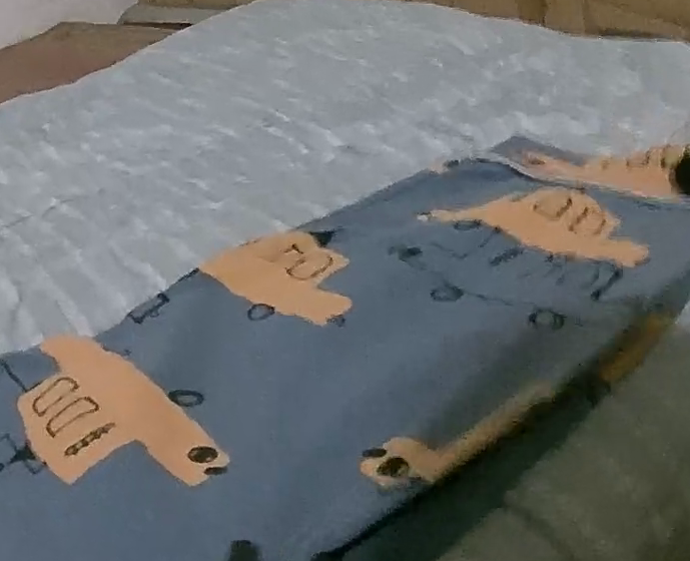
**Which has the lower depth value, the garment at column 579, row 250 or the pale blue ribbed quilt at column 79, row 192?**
The garment.

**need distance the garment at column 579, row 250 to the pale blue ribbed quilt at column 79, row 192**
28 centimeters.

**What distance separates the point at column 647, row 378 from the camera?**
20 centimeters.

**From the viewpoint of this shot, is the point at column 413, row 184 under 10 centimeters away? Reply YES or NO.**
NO.

